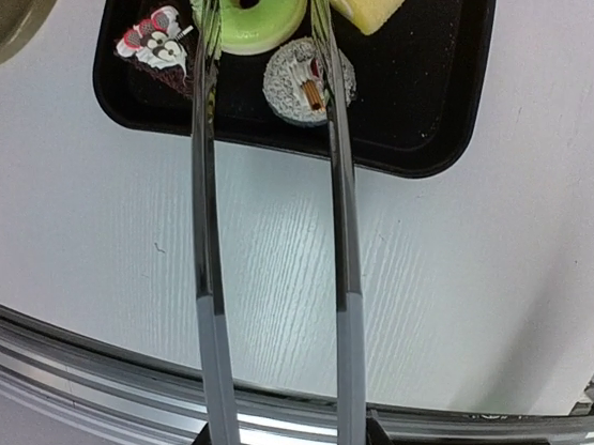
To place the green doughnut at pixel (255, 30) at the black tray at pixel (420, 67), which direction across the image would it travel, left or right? Right.
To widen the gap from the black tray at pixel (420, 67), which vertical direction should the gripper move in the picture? Down.
